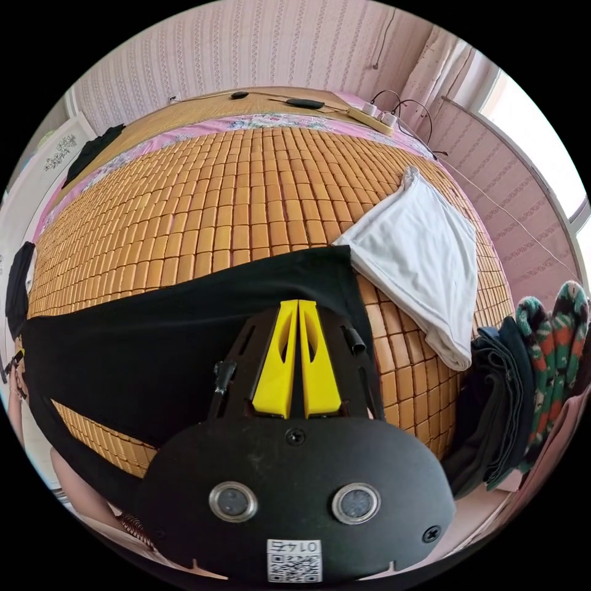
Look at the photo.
Could you check which is nearer to the camera, the surface at (x=171, y=375) or the surface at (x=181, y=303)? Reply in plain English. Of the surface at (x=181, y=303) and the surface at (x=171, y=375), the one nearer the lens is the surface at (x=171, y=375).
Tell me if the surface at (x=420, y=399) is farther away than the surface at (x=225, y=189). (yes/no) no
Depth of the surface at (x=438, y=393) from the viewer? Give it in cm. Reply in plain English. From the look of it, the surface at (x=438, y=393) is 16.9 centimeters from the camera.
